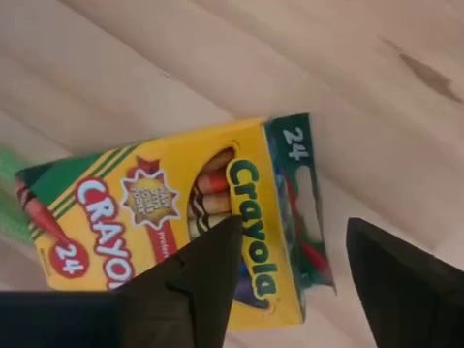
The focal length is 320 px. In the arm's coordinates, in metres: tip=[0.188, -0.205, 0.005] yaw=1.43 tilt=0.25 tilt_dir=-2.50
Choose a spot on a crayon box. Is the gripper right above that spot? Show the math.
Crayon box: pixel (171, 227)
Spot straight below the gripper: (302, 216)
Error right in the picture ≈ -0.044 m
Error up in the picture ≈ 0.000 m
Picture right, in the arm's axes = (cos(yaw), sin(yaw)) = (cos(1.43), sin(1.43)) = (0.140, 0.990)
Picture up, in the arm's axes = (-sin(yaw), cos(yaw)) = (-0.990, 0.140)
Move = error right * picture right + error up * picture up = -0.044 * (0.140, 0.990) + 0.000 * (-0.990, 0.140) = (-0.006, -0.044) m
Goal = tip + move = (0.188, -0.205) + (-0.006, -0.044) = (0.182, -0.249) m
Distance to move = sqrt((-0.006)^2 + (-0.044)^2) = 0.044 m
Lined up (within 0.02 m)? 0.044 >= 0.02, so no
